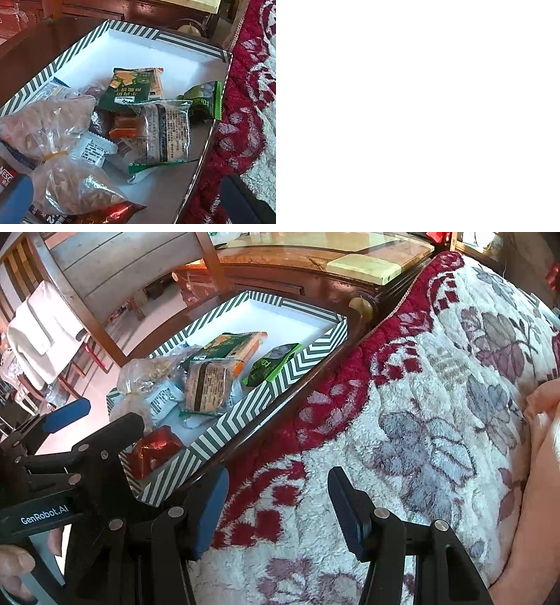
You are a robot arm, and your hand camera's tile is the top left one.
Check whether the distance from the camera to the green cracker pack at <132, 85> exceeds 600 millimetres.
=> no
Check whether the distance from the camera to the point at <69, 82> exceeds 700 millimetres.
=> no
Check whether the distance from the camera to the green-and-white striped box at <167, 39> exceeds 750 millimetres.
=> no
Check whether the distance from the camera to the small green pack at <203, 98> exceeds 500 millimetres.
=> no
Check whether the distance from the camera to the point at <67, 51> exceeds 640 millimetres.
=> no
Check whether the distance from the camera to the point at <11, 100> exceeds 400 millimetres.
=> no
